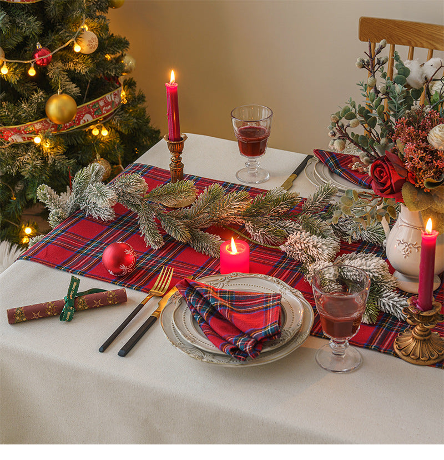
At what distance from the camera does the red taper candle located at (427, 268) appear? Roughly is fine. 1.25 m
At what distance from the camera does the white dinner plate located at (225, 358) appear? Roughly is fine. 1.32 m
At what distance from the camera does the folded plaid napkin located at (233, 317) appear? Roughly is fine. 1.37 m
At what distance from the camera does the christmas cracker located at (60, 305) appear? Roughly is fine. 1.46 m
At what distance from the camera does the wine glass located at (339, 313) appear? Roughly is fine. 1.29 m
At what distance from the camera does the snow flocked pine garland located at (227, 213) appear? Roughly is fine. 1.68 m
